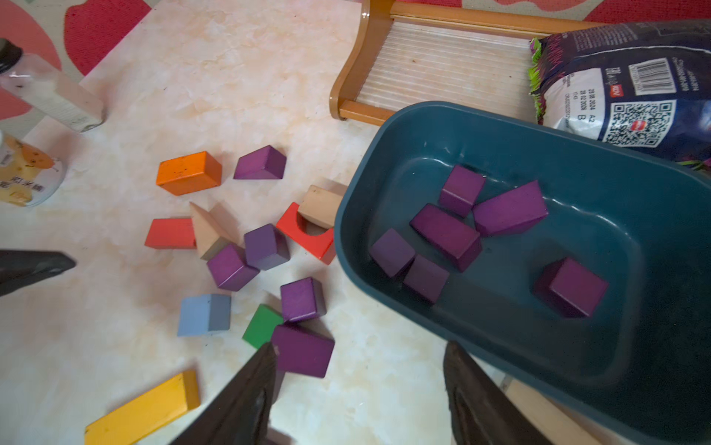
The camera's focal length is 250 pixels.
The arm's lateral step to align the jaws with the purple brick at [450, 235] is 0.08 m to the right.
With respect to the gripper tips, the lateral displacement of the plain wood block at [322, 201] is 0.04 m to the left.
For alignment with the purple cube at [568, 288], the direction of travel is right.
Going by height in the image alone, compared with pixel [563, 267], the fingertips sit lower.
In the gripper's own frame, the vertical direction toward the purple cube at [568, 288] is down.
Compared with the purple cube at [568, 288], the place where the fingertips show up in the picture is lower.
